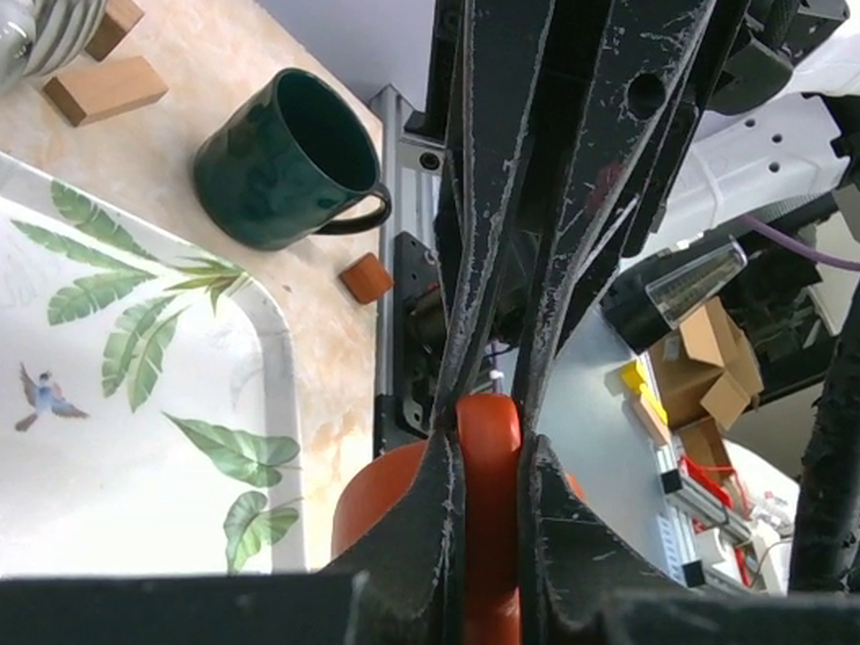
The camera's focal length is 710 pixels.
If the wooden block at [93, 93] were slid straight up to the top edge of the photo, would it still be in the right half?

no

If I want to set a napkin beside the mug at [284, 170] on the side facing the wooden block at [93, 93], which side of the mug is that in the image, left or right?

left

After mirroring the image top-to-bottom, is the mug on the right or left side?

left

